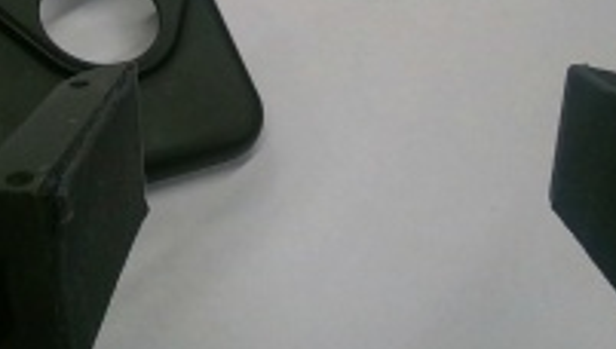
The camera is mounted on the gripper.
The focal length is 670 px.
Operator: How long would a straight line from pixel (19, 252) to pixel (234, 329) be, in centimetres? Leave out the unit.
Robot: 9.0
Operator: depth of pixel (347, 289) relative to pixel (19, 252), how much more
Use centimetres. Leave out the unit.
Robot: 10.0
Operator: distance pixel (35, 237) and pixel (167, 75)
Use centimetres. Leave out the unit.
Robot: 9.9
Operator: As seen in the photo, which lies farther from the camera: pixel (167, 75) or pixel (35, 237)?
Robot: pixel (167, 75)
